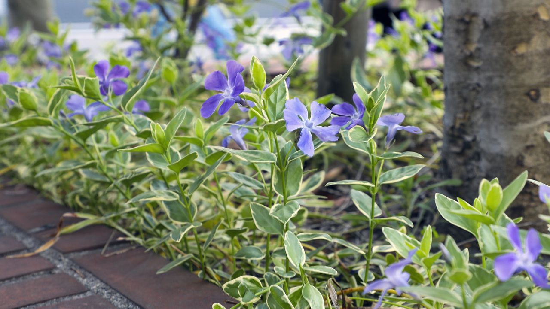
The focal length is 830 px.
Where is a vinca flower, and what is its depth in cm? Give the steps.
Position in the image: (309, 123)
Endpoints: (286, 102), (333, 141)
Apparent size = √((333 − 286)² + (141 − 102)²) = 61 px
True size ≈ 4.7 cm
Distance from the camera = focal length × true size / apparent size = 830 × 4.7 / 61 = 64.0 cm
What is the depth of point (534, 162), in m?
0.824
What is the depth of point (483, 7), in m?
0.826
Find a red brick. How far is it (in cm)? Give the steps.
Position in the image: (81, 239)
Endpoints: (38, 237), (119, 234)
Apparent size = √((119 − 38)² + (237 − 234)²) = 81 px
True size ≈ 8.5 cm
Distance from the camera = focal length × true size / apparent size = 830 × 8.5 / 81 = 87.1 cm
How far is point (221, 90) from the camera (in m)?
0.670
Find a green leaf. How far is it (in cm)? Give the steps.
Position in the image: (249, 155)
Endpoints: (208, 147), (276, 159)
Apparent size = √((276 − 208)² + (159 − 147)²) = 69 px
True size ≈ 5.5 cm
Distance from the camera = focal length × true size / apparent size = 830 × 5.5 / 69 = 66.2 cm
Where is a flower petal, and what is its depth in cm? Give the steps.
Position in the image: (533, 244)
Endpoints: (531, 228), (534, 261)
Apparent size = √((534 − 531)² + (261 − 228)²) = 33 px
True size ≈ 2.0 cm
Distance from the camera = focal length × true size / apparent size = 830 × 2.0 / 33 = 50.3 cm
